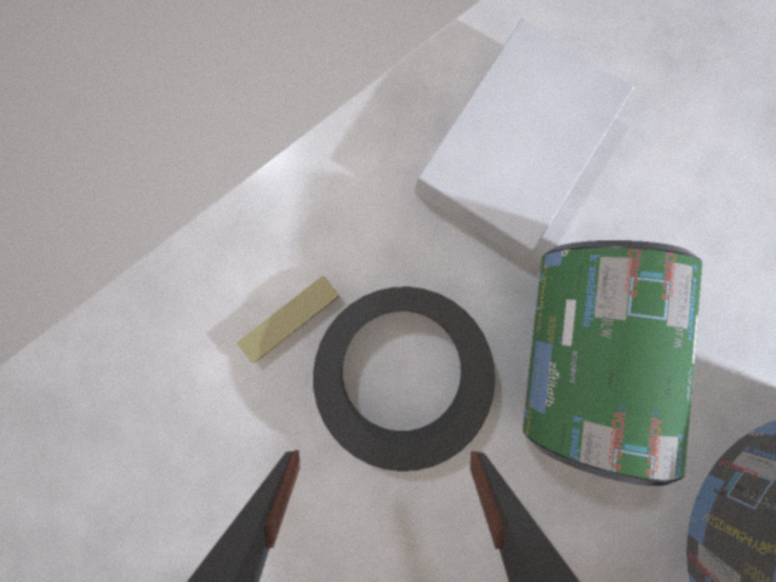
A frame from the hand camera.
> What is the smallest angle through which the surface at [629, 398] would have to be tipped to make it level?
16°
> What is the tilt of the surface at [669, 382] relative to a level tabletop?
11°
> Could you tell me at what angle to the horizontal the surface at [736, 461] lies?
84°
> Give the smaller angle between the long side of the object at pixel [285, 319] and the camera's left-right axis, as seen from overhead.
38°
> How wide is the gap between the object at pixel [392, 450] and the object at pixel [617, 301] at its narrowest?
1.8 cm
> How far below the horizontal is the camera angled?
86°
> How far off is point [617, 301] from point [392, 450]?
14.0 cm
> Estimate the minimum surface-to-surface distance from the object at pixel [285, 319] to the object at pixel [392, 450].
1.0 cm
